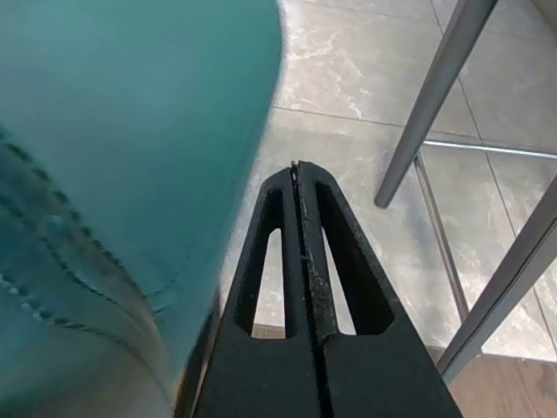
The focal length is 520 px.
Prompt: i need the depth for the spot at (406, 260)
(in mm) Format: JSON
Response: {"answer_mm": 1070}

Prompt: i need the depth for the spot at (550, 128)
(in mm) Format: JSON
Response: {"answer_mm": 1493}

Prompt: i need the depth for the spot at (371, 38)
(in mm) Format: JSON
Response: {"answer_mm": 1639}

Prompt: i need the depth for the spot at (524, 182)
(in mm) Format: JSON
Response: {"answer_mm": 1311}

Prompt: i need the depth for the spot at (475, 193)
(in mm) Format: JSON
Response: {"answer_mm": 1249}

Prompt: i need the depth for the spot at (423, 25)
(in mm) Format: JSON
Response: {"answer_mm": 1769}

